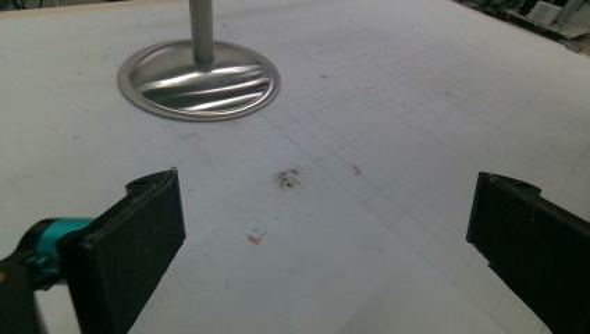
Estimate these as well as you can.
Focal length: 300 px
Camera distance of the surface at (7,114) in cm? Answer in JSON. -> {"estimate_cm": 22}
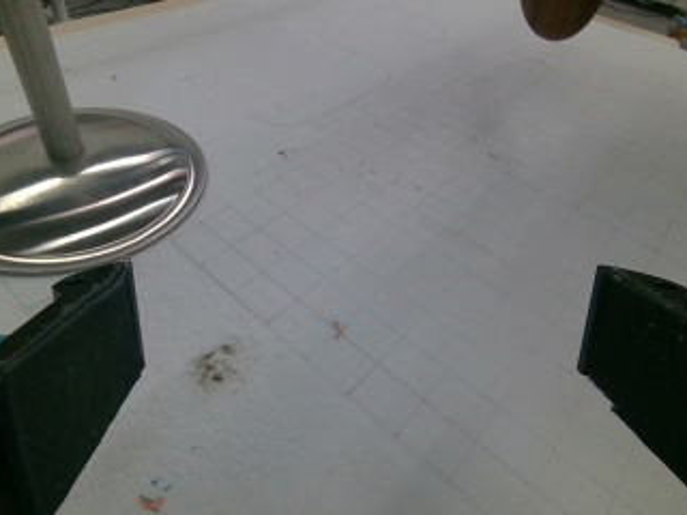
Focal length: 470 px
Camera distance of the surface at (548,226) in cm? Answer in JSON. -> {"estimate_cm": 29}
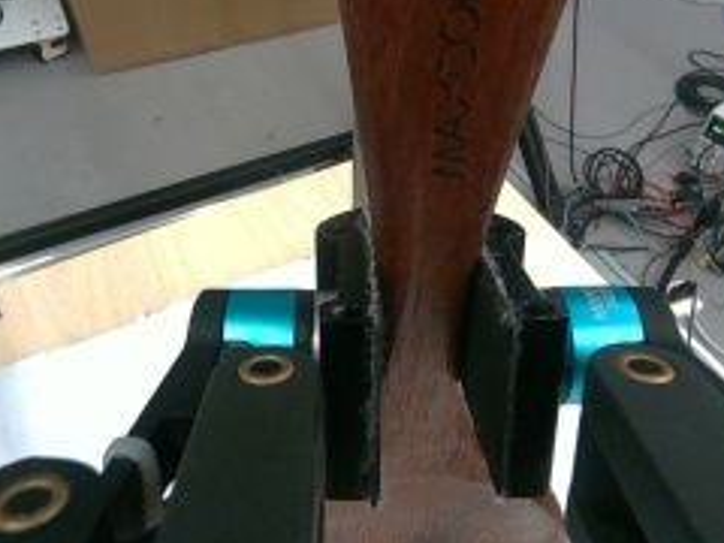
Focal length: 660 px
Camera distance of the surface at (671,95) in cm? Answer in JSON. -> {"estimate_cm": 176}
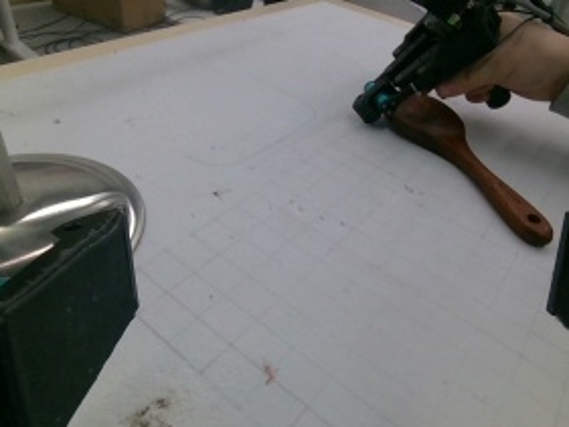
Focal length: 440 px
Camera distance of the surface at (233,168) in cm? Answer in JSON. -> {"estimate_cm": 33}
